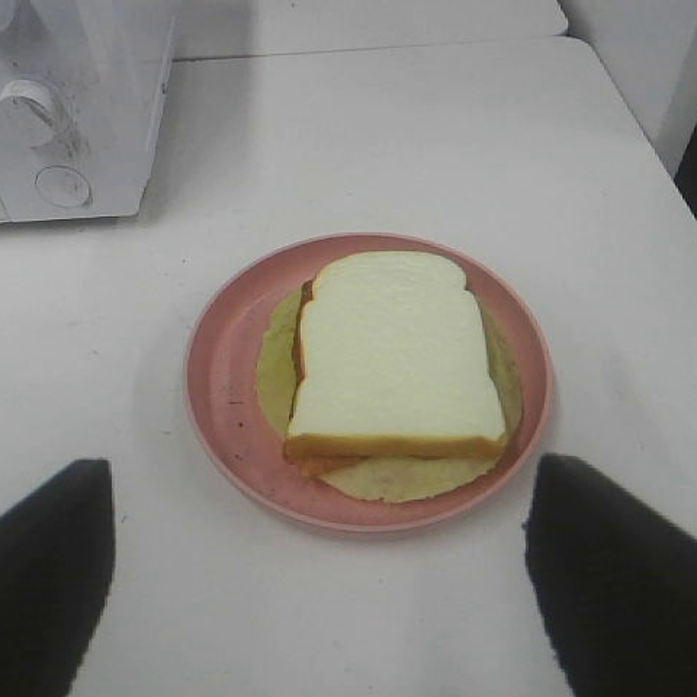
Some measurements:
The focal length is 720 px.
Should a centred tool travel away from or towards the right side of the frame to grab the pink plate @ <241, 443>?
away from
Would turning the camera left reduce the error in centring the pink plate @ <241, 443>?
yes
